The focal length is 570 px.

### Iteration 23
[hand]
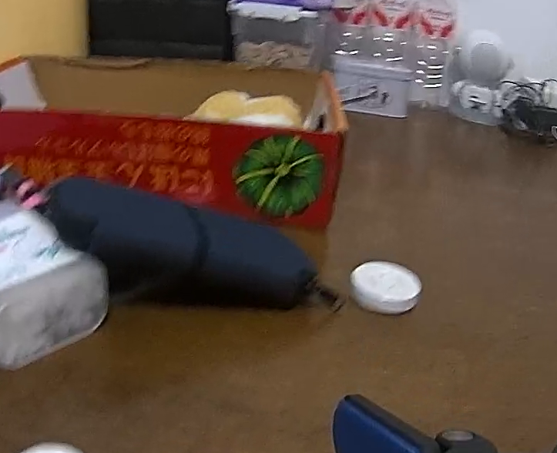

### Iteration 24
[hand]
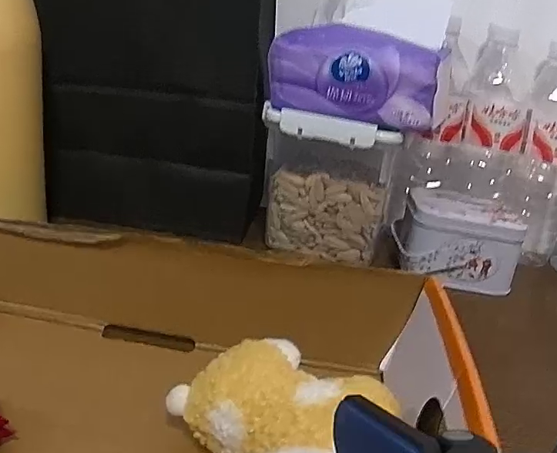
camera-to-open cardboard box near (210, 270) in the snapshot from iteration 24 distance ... 32.9 centimetres
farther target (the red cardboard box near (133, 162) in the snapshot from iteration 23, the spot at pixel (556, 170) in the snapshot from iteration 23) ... the spot at pixel (556, 170) in the snapshot from iteration 23
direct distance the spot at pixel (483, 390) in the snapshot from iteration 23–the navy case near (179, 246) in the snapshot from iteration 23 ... 16.6 centimetres
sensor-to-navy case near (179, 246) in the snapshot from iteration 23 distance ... 26.6 centimetres
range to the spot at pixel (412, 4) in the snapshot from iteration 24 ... 47.1 centimetres
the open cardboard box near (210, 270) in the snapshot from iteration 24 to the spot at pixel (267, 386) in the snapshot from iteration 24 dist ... 10.5 centimetres
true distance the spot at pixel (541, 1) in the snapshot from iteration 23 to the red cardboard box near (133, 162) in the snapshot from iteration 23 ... 70.6 centimetres
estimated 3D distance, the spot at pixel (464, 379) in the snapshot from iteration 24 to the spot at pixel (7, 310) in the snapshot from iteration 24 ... 28.4 centimetres
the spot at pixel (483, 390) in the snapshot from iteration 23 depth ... 26.5 centimetres
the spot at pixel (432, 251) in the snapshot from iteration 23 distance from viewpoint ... 39.5 centimetres
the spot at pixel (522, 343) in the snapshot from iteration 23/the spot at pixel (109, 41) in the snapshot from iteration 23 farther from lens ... the spot at pixel (109, 41) in the snapshot from iteration 23
